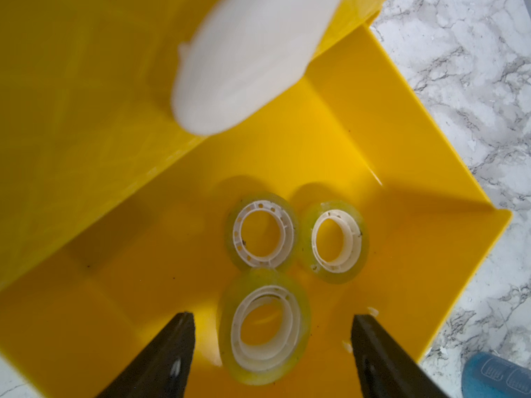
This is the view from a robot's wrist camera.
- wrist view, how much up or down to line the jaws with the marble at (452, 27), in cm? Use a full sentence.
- According to the wrist camera, the marble at (452, 27) sits relative to the claw's center line at 13.2 cm up.
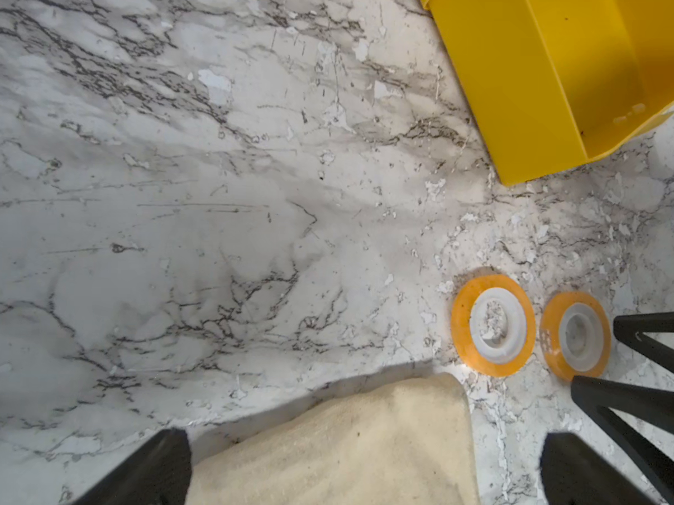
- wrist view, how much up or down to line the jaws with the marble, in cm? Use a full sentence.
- According to the wrist camera, the marble sits relative to the claw's center line at 2.4 cm up.
